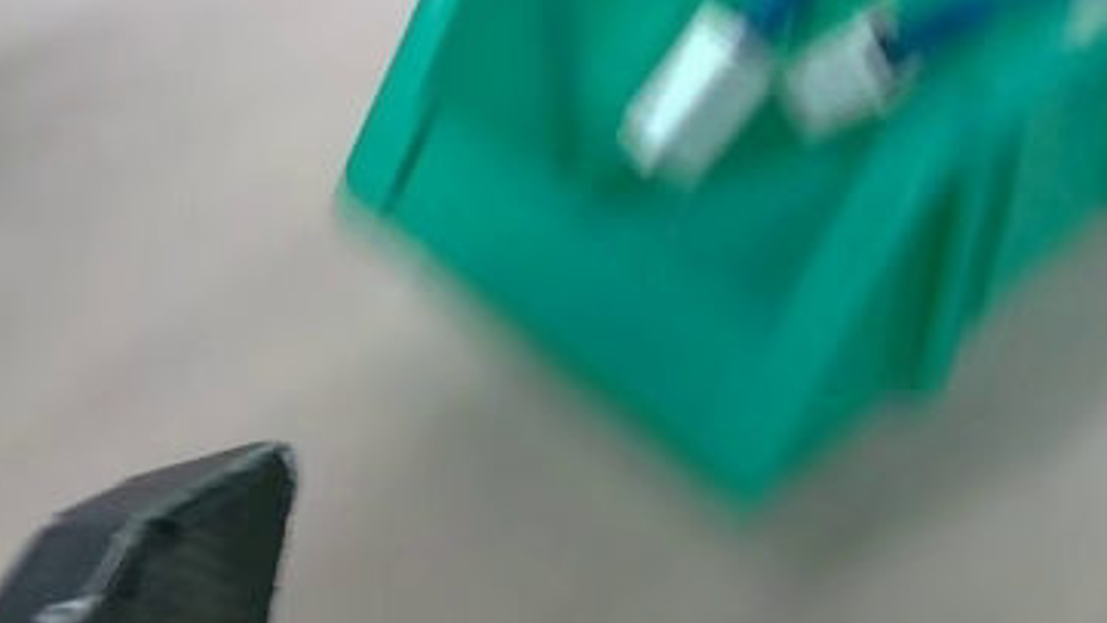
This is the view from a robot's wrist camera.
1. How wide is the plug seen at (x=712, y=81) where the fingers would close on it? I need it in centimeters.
2.4 cm
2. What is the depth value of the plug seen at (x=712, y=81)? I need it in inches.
10.8 in
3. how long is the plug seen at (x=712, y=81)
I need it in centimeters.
4.1 cm
